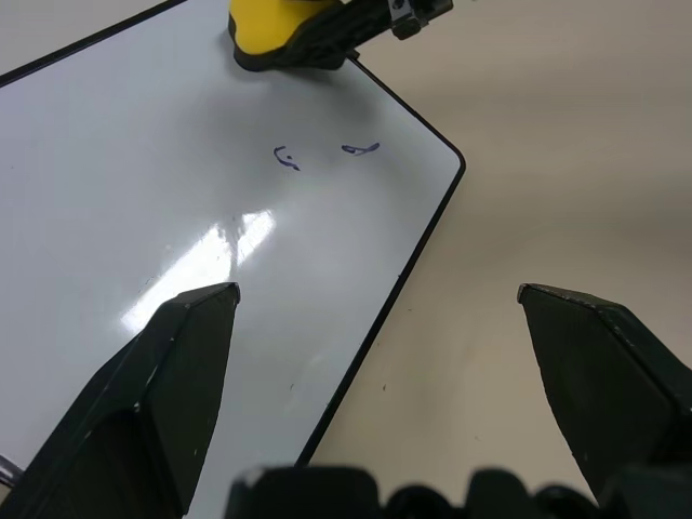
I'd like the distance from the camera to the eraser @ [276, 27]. The distance from the camera to the eraser @ [276, 27] is 219mm.
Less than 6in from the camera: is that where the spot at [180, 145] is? No.
